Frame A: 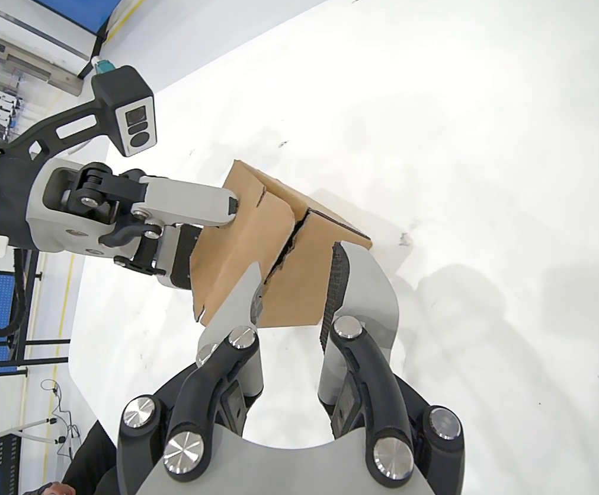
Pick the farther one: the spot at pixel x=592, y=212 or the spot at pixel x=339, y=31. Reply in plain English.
Comparing how far the spot at pixel x=592, y=212 and the spot at pixel x=339, y=31 are from the camera, the farther is the spot at pixel x=339, y=31.
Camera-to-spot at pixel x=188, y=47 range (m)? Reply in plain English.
The picture puts the spot at pixel x=188, y=47 at a depth of 1.790 m.
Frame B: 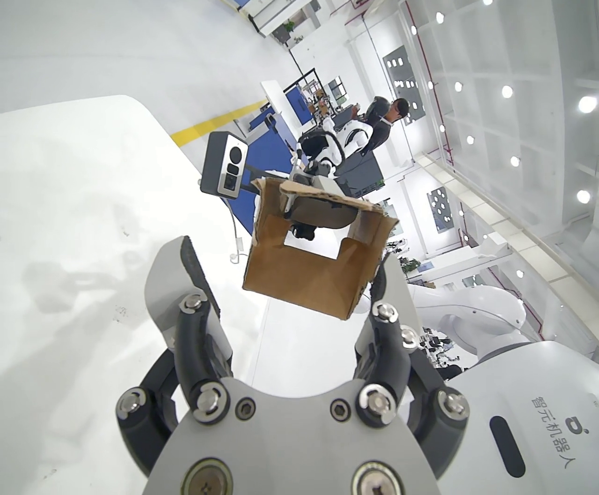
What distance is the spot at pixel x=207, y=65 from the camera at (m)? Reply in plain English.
In this image, the depth of the spot at pixel x=207, y=65 is roughly 2.498 m.
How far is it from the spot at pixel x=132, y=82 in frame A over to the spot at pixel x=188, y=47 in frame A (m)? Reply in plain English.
In the real scene, the spot at pixel x=132, y=82 in frame A and the spot at pixel x=188, y=47 in frame A are separated by 2.036 m, point to point.
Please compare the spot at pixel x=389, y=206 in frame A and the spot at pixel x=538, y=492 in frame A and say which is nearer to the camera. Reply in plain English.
Between the spot at pixel x=389, y=206 in frame A and the spot at pixel x=538, y=492 in frame A, the one that comes first in depth is the spot at pixel x=538, y=492 in frame A.
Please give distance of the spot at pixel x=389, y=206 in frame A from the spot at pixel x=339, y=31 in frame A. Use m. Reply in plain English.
The estimated distance from the spot at pixel x=339, y=31 in frame A to the spot at pixel x=389, y=206 in frame A is 0.182 m.
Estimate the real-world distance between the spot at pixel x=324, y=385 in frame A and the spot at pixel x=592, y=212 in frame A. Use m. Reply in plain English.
The straight-line distance between the spot at pixel x=324, y=385 in frame A and the spot at pixel x=592, y=212 in frame A is 0.160 m.
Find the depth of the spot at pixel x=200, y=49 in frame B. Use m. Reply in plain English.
The spot at pixel x=200, y=49 in frame B sits 2.517 m from the camera.
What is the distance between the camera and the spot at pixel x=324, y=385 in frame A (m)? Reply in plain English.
Measured from the camera, the spot at pixel x=324, y=385 in frame A is 0.089 m away.
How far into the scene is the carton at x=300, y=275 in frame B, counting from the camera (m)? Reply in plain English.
Seen from the camera, the carton at x=300, y=275 in frame B lies at a depth of 0.159 m.
